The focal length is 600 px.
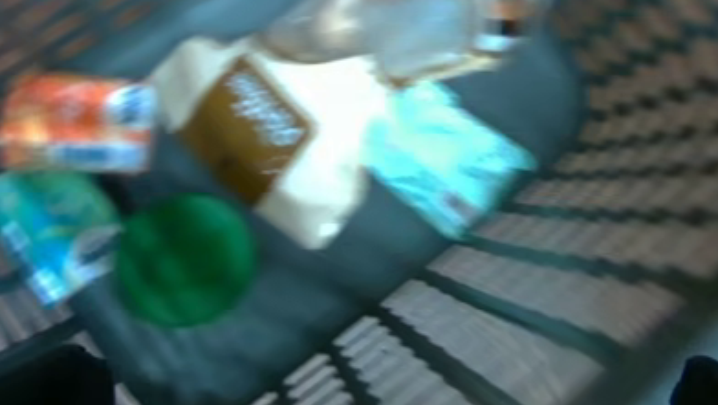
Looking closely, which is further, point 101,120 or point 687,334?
point 101,120

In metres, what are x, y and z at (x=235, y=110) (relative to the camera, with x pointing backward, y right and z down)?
(-0.344, -0.071, -0.053)

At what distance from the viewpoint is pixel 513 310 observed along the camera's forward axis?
25.3 cm

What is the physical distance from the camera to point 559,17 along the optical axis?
395 millimetres

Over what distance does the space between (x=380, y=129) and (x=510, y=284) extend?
13.6 centimetres

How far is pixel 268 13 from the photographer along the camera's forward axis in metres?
0.390

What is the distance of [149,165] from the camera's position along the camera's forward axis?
374 mm

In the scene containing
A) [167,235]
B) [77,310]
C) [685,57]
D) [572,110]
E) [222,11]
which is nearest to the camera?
[167,235]

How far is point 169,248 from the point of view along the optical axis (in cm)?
29.6

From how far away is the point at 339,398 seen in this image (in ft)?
0.937

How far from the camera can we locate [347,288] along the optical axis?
1.265 feet

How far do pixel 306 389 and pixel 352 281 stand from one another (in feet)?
0.272

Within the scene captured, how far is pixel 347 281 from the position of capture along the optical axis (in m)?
0.386

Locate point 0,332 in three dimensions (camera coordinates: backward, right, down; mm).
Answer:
(-280, -162, 59)

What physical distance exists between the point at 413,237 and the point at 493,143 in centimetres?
8.1

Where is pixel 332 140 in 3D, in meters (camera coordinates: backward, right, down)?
(-0.330, -0.014, -0.035)

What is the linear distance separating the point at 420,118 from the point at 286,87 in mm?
89

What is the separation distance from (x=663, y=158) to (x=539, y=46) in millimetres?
151

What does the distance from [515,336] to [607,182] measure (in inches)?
5.18

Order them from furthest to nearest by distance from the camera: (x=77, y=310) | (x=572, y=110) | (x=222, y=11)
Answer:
(x=572, y=110), (x=222, y=11), (x=77, y=310)

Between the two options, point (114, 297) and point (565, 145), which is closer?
point (114, 297)

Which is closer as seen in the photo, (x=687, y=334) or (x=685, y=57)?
(x=687, y=334)

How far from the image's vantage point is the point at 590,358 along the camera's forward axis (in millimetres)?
189
